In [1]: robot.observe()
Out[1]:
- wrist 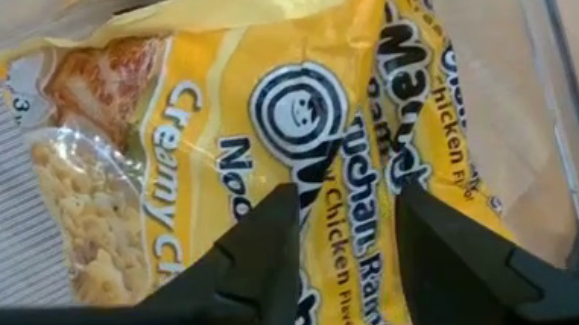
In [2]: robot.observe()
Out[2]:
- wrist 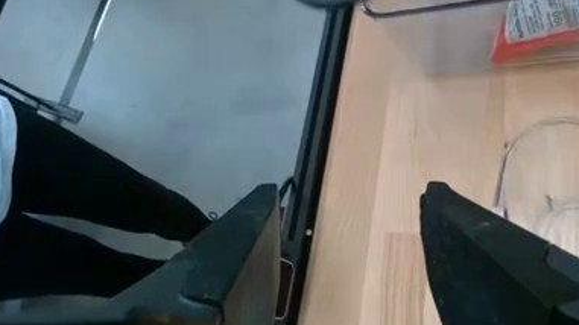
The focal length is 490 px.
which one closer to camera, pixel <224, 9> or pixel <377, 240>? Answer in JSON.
{"estimate": "pixel <377, 240>"}
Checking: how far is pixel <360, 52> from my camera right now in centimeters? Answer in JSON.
{"estimate_cm": 45.7}
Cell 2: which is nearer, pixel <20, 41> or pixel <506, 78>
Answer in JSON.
{"estimate": "pixel <506, 78>"}
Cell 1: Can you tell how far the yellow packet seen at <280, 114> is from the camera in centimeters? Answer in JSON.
{"estimate_cm": 11.3}
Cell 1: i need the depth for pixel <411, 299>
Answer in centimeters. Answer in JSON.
{"estimate_cm": 9.5}
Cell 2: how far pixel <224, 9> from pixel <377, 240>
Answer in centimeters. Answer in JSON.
{"estimate_cm": 174.8}
